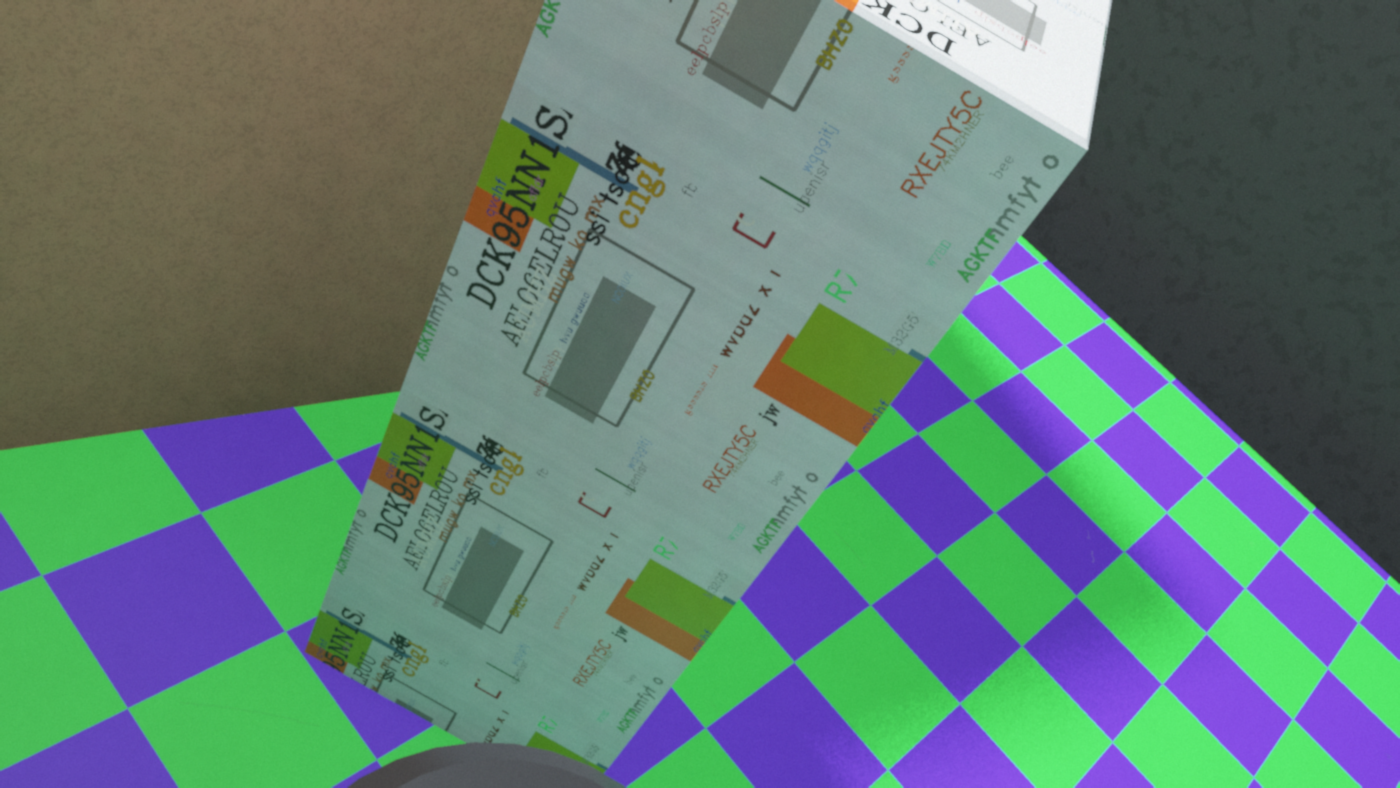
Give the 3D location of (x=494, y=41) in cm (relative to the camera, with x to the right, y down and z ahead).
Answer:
(-4.3, -7.4, 26.3)

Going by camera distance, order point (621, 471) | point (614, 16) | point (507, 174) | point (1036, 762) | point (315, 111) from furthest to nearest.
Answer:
point (1036, 762) > point (315, 111) > point (621, 471) > point (507, 174) > point (614, 16)

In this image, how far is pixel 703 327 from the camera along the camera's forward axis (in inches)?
7.58

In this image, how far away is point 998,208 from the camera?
16.6 cm

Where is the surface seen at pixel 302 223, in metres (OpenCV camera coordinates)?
(-0.088, -0.038, 0.277)

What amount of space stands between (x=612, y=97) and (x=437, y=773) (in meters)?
0.093

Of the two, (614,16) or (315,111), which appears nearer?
(614,16)

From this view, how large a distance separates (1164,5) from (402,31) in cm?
40.0

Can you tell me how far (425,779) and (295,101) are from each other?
16.3 centimetres

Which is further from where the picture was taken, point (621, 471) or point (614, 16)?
point (621, 471)

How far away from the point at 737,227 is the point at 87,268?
0.498ft

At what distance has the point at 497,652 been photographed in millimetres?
259

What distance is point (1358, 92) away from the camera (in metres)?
0.499

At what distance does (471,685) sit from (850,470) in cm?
16.7

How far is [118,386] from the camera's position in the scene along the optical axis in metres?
0.288

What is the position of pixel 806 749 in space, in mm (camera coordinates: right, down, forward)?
(27, 91, 321)

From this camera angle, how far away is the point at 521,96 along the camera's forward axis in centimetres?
17.8

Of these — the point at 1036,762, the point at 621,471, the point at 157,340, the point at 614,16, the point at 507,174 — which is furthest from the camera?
the point at 1036,762

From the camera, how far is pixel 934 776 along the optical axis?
0.332m

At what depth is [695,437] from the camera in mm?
206

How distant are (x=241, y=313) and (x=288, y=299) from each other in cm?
1.1

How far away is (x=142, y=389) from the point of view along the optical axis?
29.2 cm

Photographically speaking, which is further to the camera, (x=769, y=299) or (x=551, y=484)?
(x=551, y=484)
